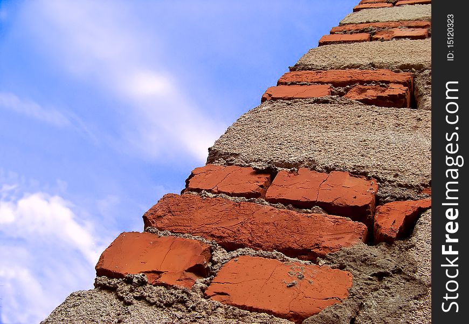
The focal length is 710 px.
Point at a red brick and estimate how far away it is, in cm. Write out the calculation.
Pixel: (255, 226)
Opposite edges: (146, 211), (363, 239)
Size in the image = √((363 − 146)² + (239 − 211)²) = 219 px
True size ≈ 24.7 cm
Distance = focal length × true size ÷ size in the image = 710 × 24.7 ÷ 219 = 80.1 cm
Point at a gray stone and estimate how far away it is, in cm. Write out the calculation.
Pixel: (335, 142)
Opposite edges: (225, 132), (429, 152)
Size in the image = √((429 − 225)² + (152 − 132)²) = 205 px
True size ≈ 26.5 cm
Distance = focal length × true size ÷ size in the image = 710 × 26.5 ÷ 205 = 91.8 cm
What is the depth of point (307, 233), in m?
0.790
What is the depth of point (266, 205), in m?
0.839
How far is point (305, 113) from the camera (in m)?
0.994
